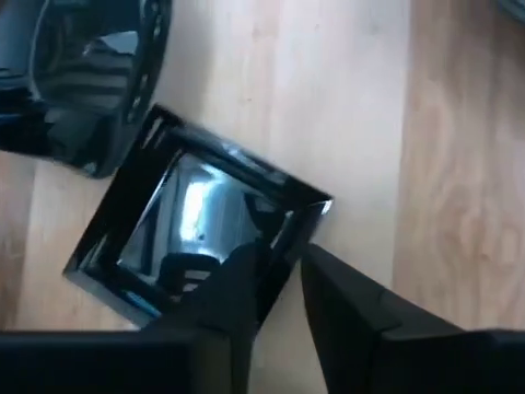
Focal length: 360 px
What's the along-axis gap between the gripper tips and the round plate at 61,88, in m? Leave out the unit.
0.019
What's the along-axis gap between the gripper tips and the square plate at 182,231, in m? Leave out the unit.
0.015
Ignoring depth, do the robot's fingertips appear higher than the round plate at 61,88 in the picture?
No.
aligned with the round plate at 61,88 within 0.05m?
No.
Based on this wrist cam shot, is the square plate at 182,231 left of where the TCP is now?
Yes.
